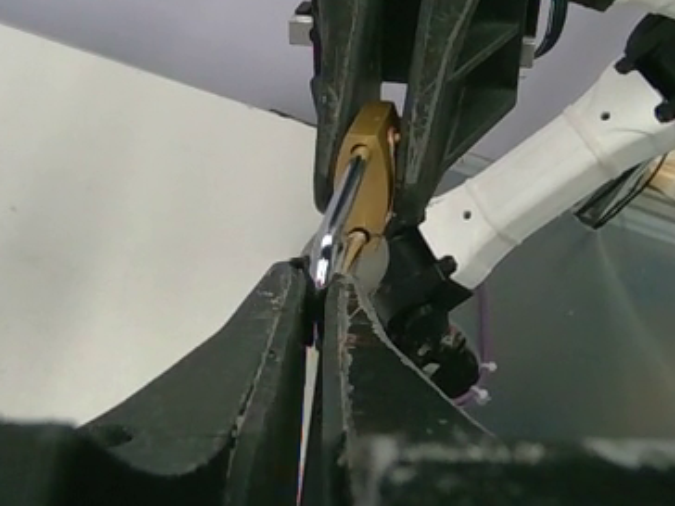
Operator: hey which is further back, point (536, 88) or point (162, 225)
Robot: point (536, 88)
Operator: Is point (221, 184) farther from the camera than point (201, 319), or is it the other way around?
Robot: point (221, 184)
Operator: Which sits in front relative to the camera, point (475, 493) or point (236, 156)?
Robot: point (475, 493)
